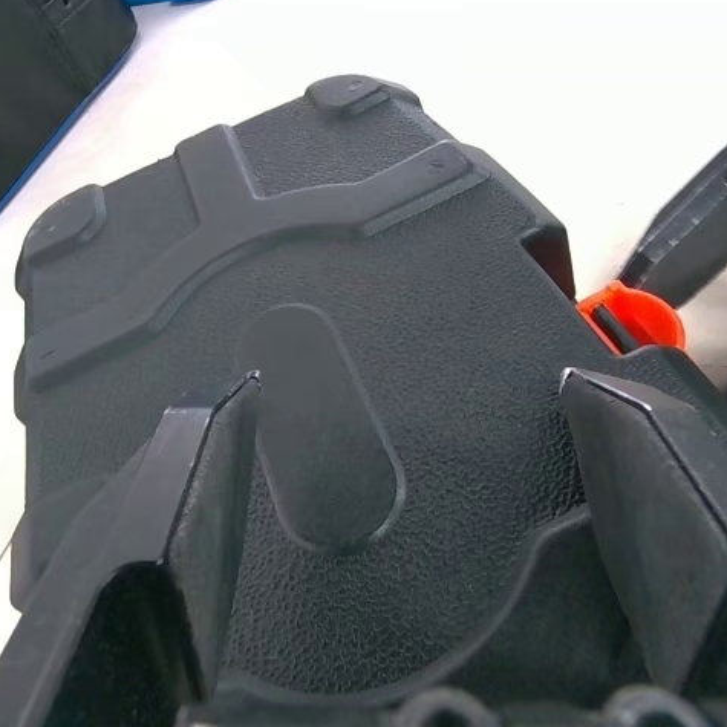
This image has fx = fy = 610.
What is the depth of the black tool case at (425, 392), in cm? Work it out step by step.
Real size ≈ 16.0 cm
Edges: (17, 392), (718, 392)
Size in pixels = 718 - 17 = 701 px
Depth = focal length · real size / size in pixels = 610 · 16.0 / 701 = 13.9 cm
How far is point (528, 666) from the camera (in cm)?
8.7
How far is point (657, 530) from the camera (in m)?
0.071
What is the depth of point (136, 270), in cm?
17.0
